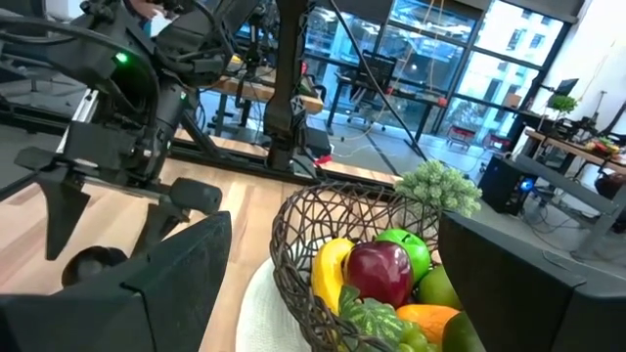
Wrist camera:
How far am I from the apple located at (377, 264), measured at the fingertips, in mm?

The apple located at (377, 264) is located 253 millimeters from the end effector's fingertips.

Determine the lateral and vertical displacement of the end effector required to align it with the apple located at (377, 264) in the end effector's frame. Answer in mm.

Aligning the claw with the apple located at (377, 264) in the tool frame takes 60 millimeters to the right and 155 millimeters down.

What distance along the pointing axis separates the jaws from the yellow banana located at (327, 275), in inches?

The remaining forward travel before the fingers are even with the yellow banana located at (327, 275) is 8.2 inches.

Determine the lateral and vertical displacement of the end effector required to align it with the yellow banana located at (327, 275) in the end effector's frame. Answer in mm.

To center the yellow banana located at (327, 275) on the tool axis, the gripper moves 8 millimeters to the right and 184 millimeters down.

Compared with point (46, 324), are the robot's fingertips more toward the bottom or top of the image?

The robot's fingertips are nearer the top of the image than point (46, 324).

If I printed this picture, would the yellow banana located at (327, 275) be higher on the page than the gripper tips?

No.

